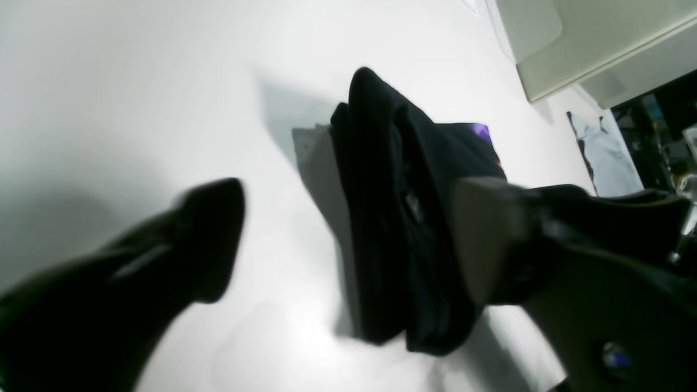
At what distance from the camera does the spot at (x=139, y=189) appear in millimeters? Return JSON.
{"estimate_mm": 154}
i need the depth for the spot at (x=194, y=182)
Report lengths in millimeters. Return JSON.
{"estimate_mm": 170}
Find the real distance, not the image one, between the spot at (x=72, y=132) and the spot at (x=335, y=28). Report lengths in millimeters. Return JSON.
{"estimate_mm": 224}
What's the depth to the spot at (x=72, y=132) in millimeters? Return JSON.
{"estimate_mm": 145}
